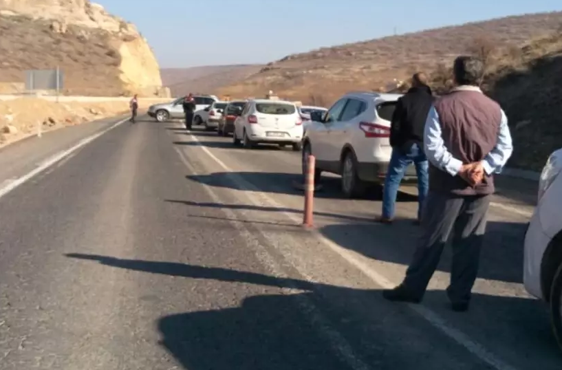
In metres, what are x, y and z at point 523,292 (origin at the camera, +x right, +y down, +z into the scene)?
(2.14, 0.95, 7.52)

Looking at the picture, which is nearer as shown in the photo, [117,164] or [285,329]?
[285,329]

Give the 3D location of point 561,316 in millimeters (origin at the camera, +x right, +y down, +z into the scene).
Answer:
(1834, 856, 5582)

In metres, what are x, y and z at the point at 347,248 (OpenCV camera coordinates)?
(0.74, 0.70, 9.41)

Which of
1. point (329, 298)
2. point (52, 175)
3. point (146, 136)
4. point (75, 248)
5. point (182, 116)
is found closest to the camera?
point (329, 298)

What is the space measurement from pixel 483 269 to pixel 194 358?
4.01m

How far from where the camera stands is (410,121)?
10479mm

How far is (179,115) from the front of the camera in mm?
50926

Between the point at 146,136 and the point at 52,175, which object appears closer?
the point at 52,175

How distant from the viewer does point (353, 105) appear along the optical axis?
47.1ft

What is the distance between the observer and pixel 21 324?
6.16m

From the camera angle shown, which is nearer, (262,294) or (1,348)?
(1,348)

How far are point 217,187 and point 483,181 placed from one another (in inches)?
361

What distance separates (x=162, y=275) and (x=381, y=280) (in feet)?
6.62

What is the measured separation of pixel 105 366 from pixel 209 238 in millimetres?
4650

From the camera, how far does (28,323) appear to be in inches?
244

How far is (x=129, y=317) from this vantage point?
641 cm

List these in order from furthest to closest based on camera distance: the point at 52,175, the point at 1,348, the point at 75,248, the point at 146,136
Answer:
the point at 146,136 → the point at 52,175 → the point at 75,248 → the point at 1,348

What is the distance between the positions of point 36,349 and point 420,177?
6.55 m

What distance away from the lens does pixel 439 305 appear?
6.96 meters

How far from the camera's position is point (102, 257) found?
8.64m

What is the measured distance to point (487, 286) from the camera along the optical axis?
25.4 feet

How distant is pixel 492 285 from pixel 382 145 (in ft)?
18.5
